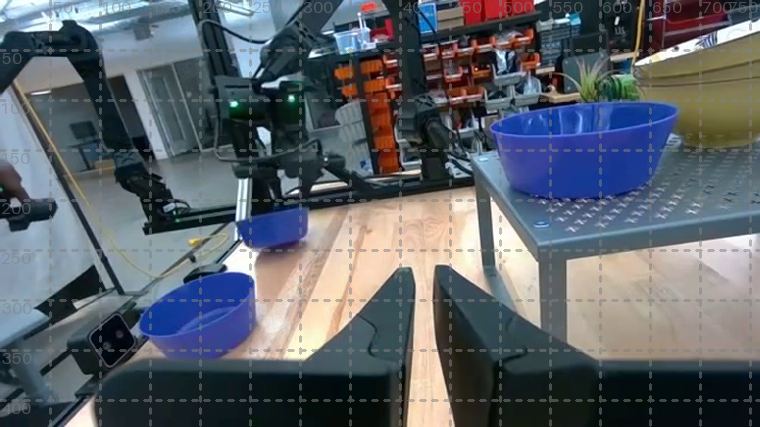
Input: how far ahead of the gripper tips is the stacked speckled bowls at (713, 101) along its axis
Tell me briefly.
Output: 18.4 cm more.
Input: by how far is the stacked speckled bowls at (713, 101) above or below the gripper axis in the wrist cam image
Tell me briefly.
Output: Jog 3.7 cm up.
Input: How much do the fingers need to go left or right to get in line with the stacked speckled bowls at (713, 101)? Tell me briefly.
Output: Maybe 22.4 cm to the right.
